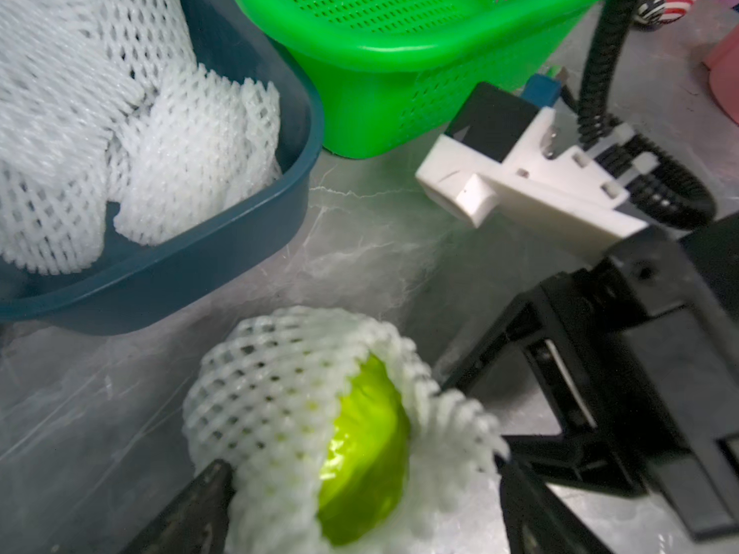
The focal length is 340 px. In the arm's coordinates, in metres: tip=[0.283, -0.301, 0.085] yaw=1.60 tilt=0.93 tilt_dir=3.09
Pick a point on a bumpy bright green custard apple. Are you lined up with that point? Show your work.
Bumpy bright green custard apple: pixel (366, 453)
Going straight down, the gripper lands at: (356, 471)
Gap right in the image ~ -0.002 m
Gap up in the image ~ 0.006 m
Image right, in the arm's axes = (cos(yaw), sin(yaw)) = (cos(1.60), sin(1.60)) = (-0.029, 1.000)
Image up, in the arm's axes = (-sin(yaw), cos(yaw)) = (-1.000, -0.029)
Move = gap right * image right + gap up * image up = -0.002 * (-0.029, 1.000) + 0.006 * (-1.000, -0.029) = (-0.006, -0.002) m
Goal = tip + move = (0.283, -0.301) + (-0.006, -0.002) = (0.277, -0.303) m
Distance to move = sqrt((-0.006)**2 + (-0.002)**2) = 0.006 m
Lined up (within 0.02 m)? 0.006 < 0.02, so yes
